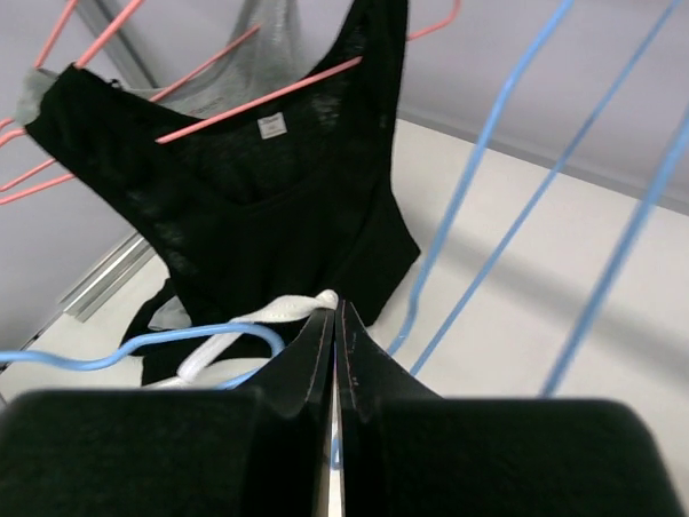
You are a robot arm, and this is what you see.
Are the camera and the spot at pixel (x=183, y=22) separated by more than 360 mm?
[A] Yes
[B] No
A
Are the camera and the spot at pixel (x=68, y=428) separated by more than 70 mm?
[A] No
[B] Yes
A
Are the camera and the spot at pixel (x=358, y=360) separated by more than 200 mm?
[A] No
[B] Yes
A
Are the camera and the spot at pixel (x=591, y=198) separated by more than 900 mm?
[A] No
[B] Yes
A
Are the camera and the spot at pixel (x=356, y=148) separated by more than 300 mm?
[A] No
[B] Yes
B
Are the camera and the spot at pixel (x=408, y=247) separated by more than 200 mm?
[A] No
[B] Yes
B
